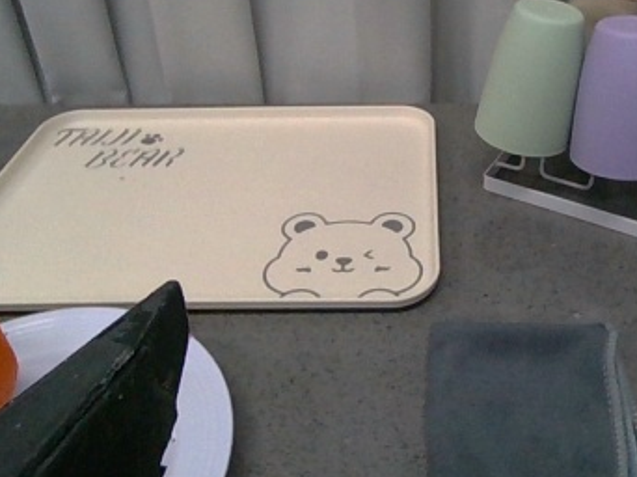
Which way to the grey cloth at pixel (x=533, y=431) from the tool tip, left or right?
right

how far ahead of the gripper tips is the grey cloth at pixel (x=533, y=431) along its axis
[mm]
205 millimeters

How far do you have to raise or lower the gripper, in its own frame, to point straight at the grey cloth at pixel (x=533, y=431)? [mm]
289 millimeters down

